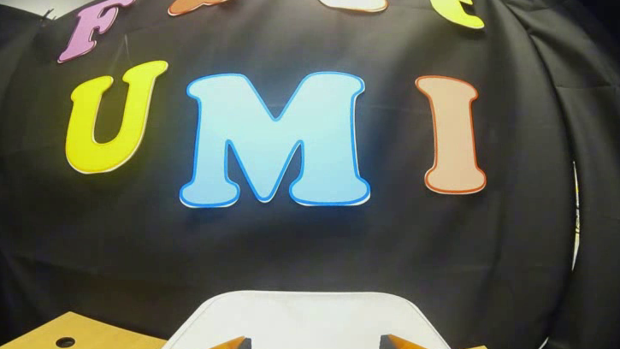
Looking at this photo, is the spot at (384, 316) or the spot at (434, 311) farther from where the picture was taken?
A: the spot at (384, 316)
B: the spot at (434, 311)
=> B: the spot at (434, 311)
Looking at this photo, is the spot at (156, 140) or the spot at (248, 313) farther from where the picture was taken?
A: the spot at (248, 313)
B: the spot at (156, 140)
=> B: the spot at (156, 140)
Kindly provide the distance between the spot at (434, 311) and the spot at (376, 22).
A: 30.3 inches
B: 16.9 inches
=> A: 30.3 inches
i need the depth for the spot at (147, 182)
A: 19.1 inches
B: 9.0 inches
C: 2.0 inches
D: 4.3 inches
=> A: 19.1 inches
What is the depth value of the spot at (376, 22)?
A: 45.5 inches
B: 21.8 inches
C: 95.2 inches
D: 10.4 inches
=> B: 21.8 inches
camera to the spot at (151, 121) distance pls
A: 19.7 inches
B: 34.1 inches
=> A: 19.7 inches
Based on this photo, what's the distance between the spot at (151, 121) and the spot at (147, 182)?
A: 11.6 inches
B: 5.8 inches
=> B: 5.8 inches
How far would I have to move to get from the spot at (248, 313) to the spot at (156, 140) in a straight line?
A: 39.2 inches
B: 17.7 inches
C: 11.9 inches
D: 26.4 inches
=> B: 17.7 inches
